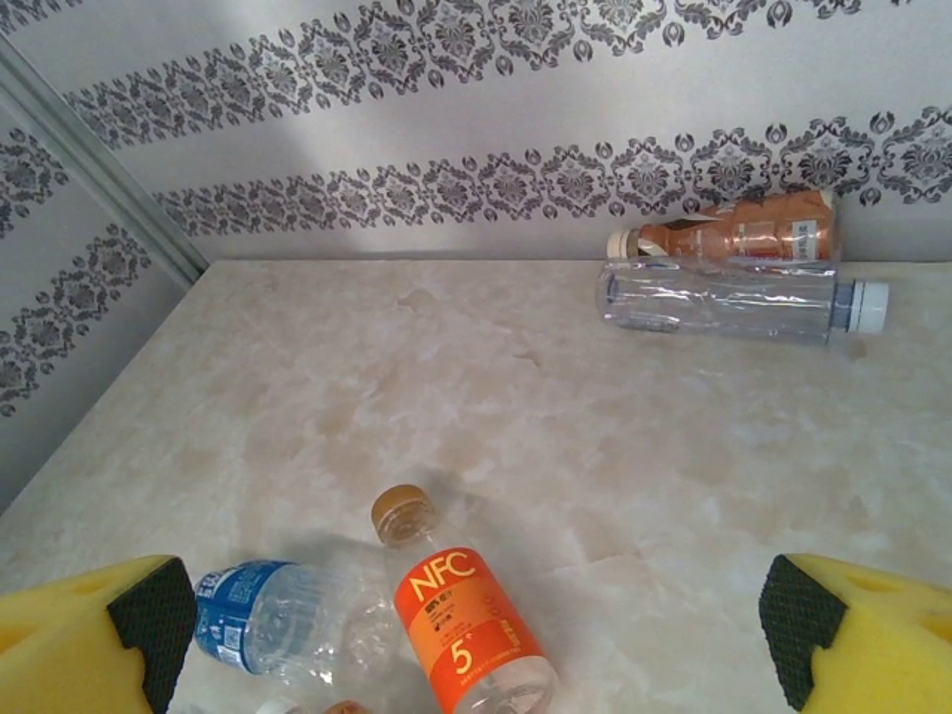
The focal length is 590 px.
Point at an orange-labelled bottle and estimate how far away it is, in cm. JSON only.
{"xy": [484, 662], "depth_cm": 27.8}
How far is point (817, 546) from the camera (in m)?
0.315
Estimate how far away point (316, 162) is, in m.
0.576
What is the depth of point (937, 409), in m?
0.337
